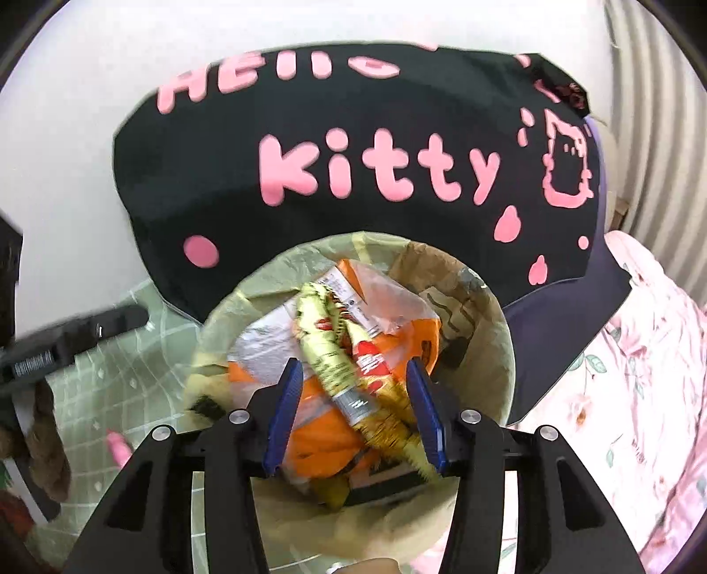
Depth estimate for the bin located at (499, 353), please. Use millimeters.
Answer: 130 mm
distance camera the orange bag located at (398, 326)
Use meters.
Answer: 0.175 m
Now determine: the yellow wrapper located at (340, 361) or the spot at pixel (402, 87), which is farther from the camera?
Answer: the spot at pixel (402, 87)
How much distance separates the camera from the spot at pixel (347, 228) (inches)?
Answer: 9.9 in
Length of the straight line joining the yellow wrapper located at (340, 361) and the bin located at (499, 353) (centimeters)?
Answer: 8.9 cm
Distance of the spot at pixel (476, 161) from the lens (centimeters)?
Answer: 27.1 cm
